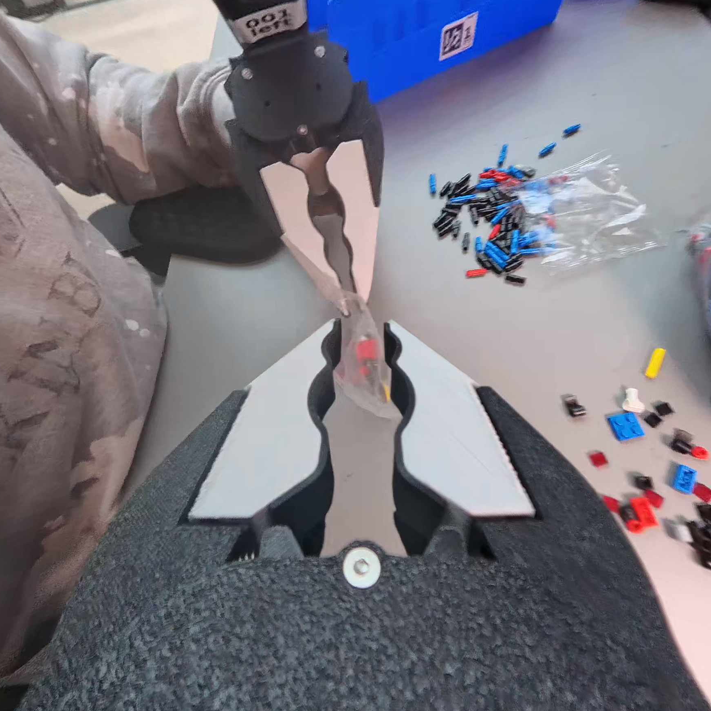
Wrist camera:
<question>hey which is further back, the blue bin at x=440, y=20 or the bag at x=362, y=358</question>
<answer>The blue bin</answer>
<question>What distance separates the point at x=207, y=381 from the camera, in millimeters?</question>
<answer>285 mm</answer>
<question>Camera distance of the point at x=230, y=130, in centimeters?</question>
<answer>20.1 cm</answer>
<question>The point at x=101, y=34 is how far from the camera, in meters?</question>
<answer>2.062 m</answer>
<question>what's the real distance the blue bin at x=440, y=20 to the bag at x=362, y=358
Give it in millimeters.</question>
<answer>359 mm</answer>
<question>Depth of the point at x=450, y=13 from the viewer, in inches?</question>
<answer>12.7 in</answer>
